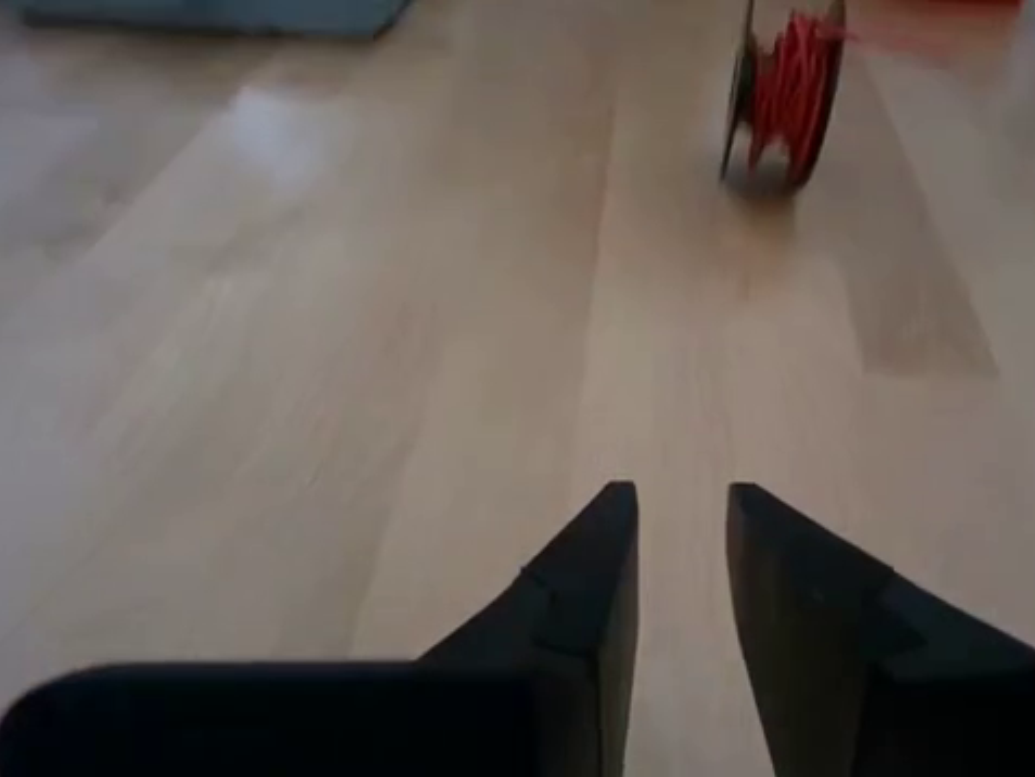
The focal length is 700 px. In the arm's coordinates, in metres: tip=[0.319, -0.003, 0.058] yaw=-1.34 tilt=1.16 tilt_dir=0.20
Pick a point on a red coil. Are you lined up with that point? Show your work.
Red coil: pixel (793, 68)
Where the gripper would land, going straight down: (648, 692)
Offset right in the image ~ 0.051 m
Offset up in the image ~ 0.200 m
Image right, in the arm's axes = (cos(yaw), sin(yaw)) = (cos(-1.34), sin(-1.34)) = (0.229, -0.973)
Image up, in the arm's axes = (-sin(yaw), cos(yaw)) = (0.973, 0.229)
Move = offset right * image right + offset up * image up = 0.051 * (0.229, -0.973) + 0.200 * (0.973, 0.229) = (0.206, -0.004) m
Target = tip + move = (0.319, -0.003) + (0.206, -0.004) = (0.525, -0.007) m
Distance to move = sqrt(0.206**2 + (-0.004)**2) = 0.206 m
Lined up (within 0.02 m)? 0.206 >= 0.02, so no
